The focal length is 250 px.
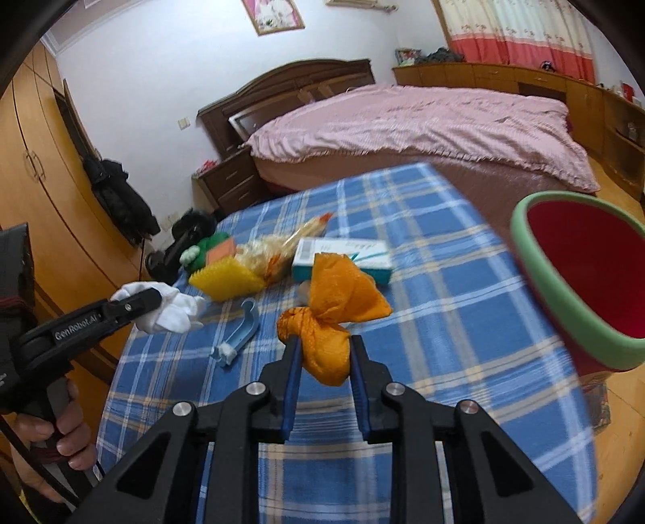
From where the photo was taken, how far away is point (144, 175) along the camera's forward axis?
4.716 feet

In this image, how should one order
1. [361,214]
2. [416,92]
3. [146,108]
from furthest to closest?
[416,92] > [146,108] > [361,214]

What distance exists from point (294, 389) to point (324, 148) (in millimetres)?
1153

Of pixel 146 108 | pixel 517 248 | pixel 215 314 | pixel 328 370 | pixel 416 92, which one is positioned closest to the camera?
pixel 328 370

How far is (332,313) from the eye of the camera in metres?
0.121

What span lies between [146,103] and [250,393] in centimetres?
224.6

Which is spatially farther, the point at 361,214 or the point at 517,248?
the point at 361,214

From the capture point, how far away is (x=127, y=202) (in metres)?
1.091

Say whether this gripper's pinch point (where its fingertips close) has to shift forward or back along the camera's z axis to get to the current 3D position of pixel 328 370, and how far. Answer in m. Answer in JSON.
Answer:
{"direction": "back", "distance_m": 0.024}

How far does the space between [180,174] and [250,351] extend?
6.544 ft

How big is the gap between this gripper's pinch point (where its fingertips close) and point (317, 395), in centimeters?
7.2

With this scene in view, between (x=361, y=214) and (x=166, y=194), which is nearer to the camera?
(x=361, y=214)

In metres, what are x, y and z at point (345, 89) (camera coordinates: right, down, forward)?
(0.235, -2.023, 2.044)

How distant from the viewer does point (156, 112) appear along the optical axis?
126.3 centimetres

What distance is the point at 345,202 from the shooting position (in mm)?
372

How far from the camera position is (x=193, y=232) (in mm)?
414

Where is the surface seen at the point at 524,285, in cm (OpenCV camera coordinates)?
(18.0, 0.5, 16.9)

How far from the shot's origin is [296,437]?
157 millimetres

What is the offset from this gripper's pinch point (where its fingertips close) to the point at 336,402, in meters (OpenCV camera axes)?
(0.009, 0.054, 0.039)

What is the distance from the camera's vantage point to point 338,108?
158.0 centimetres

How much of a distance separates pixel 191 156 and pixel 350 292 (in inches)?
83.26

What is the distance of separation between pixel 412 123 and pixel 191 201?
1.762 m

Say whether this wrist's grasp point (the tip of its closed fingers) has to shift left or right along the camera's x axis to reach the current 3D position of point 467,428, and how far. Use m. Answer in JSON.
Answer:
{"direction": "right", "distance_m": 0.040}

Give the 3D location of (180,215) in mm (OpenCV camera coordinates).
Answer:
(-1187, -544, 1768)

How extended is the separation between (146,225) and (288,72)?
1.835m

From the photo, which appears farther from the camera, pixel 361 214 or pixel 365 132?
pixel 365 132

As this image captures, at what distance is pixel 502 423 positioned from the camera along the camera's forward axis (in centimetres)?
11.0
